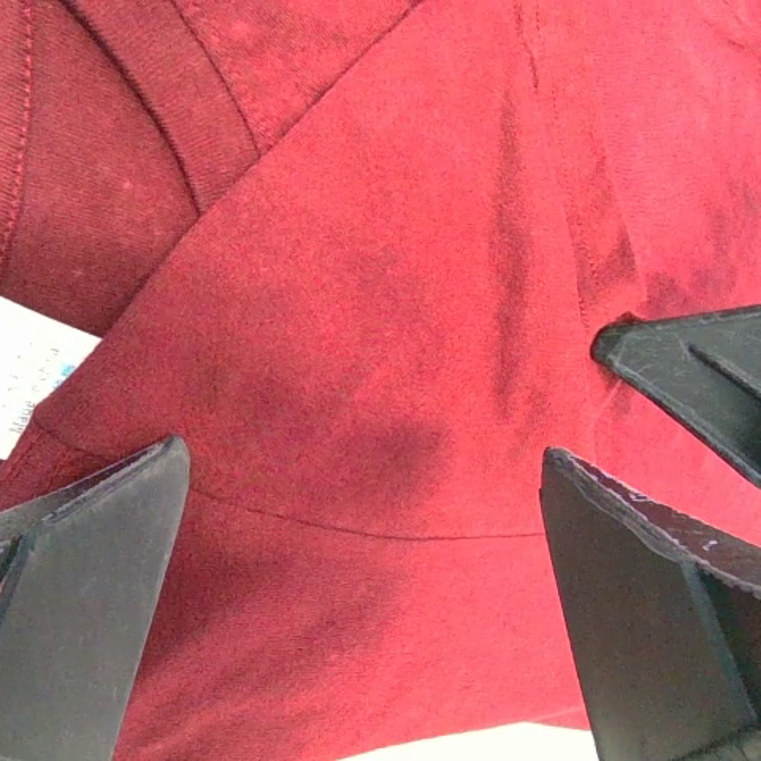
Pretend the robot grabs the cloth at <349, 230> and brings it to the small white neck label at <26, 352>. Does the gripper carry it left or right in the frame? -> left
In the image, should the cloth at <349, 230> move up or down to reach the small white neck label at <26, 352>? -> down
